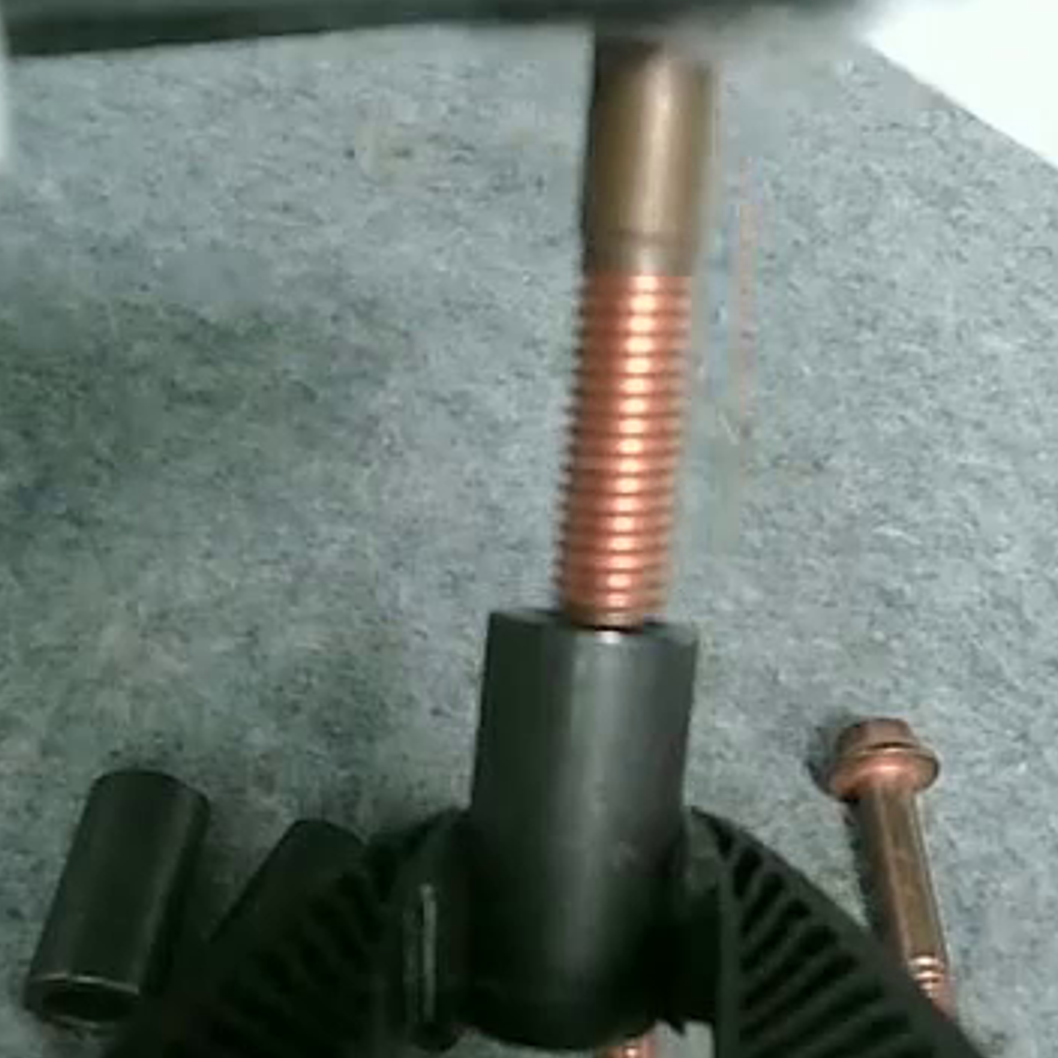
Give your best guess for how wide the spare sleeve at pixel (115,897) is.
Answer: 1.9 cm
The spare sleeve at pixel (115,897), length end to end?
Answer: 3.6 cm
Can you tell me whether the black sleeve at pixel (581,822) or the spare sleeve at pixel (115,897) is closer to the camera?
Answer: the black sleeve
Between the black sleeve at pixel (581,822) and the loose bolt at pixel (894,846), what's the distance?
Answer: 13.1 cm
